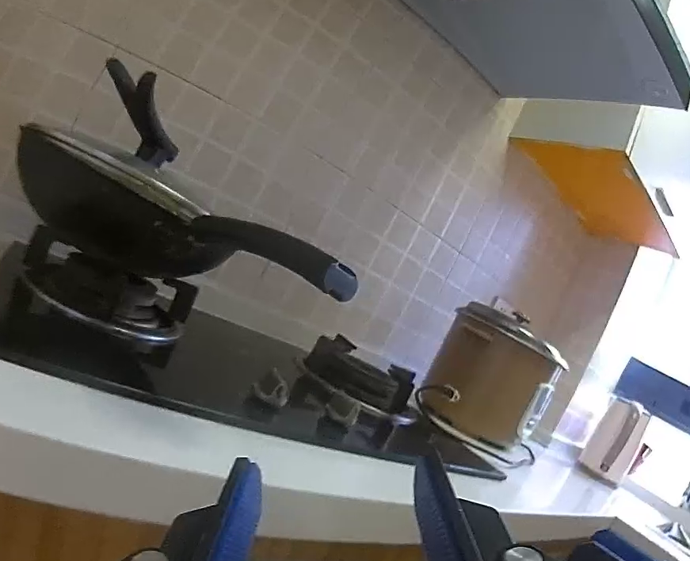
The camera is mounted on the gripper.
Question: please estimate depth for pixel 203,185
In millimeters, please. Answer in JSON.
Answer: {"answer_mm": 840}

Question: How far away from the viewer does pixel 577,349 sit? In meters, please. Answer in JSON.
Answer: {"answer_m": 1.373}

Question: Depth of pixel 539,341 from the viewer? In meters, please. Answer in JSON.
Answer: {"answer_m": 0.916}

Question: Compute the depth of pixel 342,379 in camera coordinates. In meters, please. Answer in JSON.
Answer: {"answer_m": 0.727}

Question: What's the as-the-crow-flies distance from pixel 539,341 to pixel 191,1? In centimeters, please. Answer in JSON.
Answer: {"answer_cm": 91.9}

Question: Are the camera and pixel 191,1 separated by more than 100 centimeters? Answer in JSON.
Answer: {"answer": false}

